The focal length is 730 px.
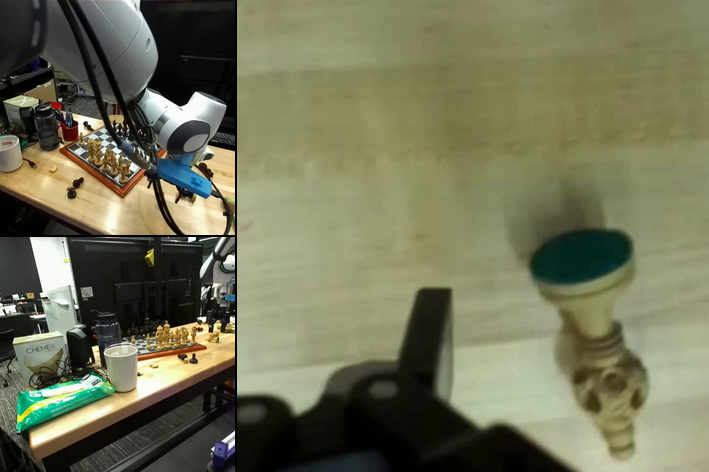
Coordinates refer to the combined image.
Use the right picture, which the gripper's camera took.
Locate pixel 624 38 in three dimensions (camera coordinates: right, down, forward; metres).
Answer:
(0.040, -0.051, 0.188)

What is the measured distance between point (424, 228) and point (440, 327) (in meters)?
0.06

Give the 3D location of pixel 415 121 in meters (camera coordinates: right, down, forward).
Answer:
(-0.014, -0.029, 0.188)

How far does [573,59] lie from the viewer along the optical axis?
188 millimetres

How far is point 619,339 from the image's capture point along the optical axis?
191 millimetres

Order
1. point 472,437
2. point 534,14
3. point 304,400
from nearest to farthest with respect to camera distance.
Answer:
point 472,437
point 534,14
point 304,400

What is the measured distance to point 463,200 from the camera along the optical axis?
0.20m

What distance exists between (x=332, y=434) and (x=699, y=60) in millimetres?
137

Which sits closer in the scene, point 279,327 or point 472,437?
point 472,437

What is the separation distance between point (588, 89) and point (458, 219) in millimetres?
49

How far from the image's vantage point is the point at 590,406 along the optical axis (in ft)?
0.64

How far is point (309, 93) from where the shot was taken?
0.18 m

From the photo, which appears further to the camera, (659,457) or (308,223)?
(659,457)

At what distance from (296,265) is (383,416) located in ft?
0.31

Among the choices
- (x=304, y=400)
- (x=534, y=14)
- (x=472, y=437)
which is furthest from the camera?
(x=304, y=400)

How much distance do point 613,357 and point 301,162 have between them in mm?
95

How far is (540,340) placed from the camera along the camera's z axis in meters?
0.21

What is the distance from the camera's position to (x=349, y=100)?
0.19 m

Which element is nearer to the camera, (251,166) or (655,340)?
(251,166)

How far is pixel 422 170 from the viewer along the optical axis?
19.2 centimetres

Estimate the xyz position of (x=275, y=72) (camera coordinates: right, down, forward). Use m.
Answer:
(-0.048, -0.040, 0.182)

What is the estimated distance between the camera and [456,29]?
0.601ft

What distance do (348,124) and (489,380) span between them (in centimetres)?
8.2
